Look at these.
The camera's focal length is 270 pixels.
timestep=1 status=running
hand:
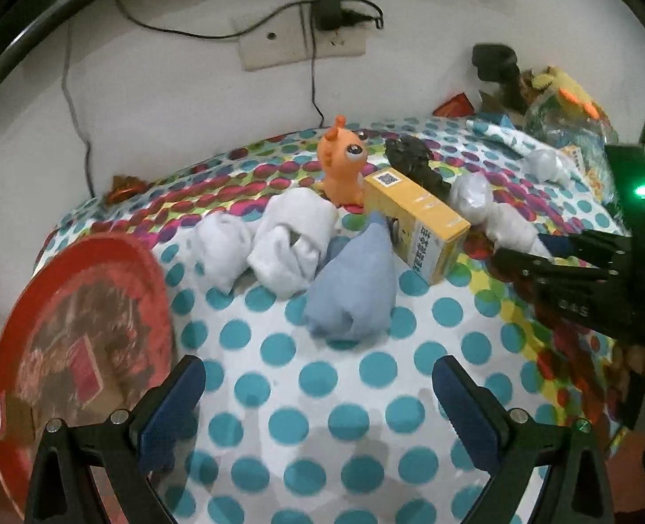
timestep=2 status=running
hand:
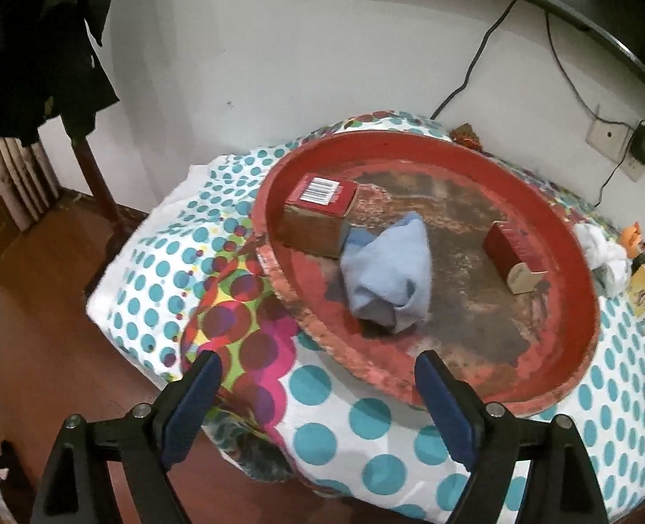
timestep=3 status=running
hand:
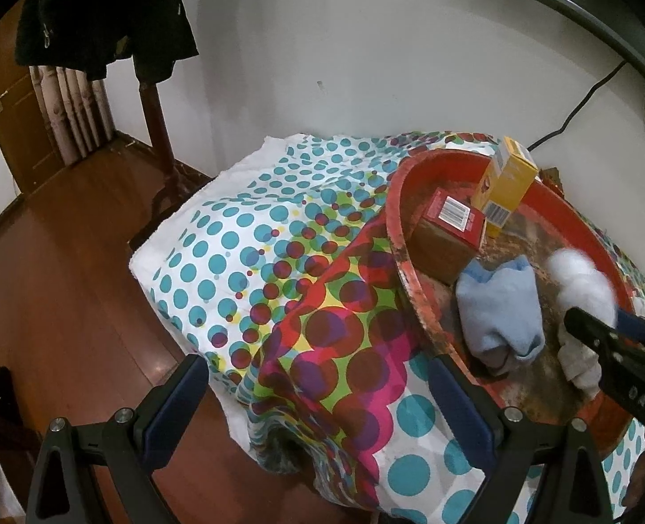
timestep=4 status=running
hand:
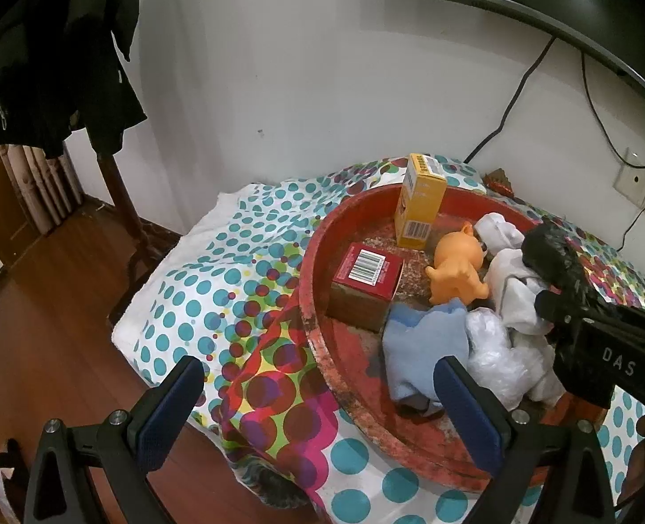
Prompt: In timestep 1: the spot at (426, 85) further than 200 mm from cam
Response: Yes

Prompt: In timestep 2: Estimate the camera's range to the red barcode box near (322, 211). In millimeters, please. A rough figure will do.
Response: The red barcode box near (322, 211) has a depth from the camera of 180 mm.

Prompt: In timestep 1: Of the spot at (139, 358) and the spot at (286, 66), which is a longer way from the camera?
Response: For the spot at (139, 358) versus the spot at (286, 66), the deeper object is the spot at (286, 66).

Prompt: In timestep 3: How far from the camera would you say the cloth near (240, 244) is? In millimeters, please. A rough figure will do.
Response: The distance from the camera to the cloth near (240, 244) is 334 mm.

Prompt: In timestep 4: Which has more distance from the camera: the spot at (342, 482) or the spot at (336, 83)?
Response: Between the spot at (342, 482) and the spot at (336, 83), the one that lies farther from the camera is the spot at (336, 83).

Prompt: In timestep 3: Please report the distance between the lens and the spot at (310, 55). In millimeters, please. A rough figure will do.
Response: Looking through the camera, the spot at (310, 55) is about 486 mm away.

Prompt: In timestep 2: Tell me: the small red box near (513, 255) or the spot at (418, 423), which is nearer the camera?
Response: Of the small red box near (513, 255) and the spot at (418, 423), the camera is closer to the spot at (418, 423).

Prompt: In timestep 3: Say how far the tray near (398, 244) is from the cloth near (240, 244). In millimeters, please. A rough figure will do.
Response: The Euclidean distance from the tray near (398, 244) to the cloth near (240, 244) measures 233 mm.

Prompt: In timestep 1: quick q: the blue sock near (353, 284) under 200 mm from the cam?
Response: Yes

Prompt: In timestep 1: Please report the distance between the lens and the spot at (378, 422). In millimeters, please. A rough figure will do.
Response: The picture puts the spot at (378, 422) at a depth of 140 mm.

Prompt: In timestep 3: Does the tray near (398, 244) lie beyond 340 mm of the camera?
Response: No

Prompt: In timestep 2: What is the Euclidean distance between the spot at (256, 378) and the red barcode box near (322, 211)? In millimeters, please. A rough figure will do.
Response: The real-world distance between the spot at (256, 378) and the red barcode box near (322, 211) is approximately 113 mm.

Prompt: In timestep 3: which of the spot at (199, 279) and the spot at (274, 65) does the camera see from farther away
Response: Looking at the spot at (199, 279) and the spot at (274, 65), the one further back is the spot at (274, 65).

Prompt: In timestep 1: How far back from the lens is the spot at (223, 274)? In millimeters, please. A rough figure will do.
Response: The depth at the spot at (223, 274) is 188 mm.

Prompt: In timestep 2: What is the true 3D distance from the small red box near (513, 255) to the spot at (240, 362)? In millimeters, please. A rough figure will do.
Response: The small red box near (513, 255) and the spot at (240, 362) are 225 mm apart.

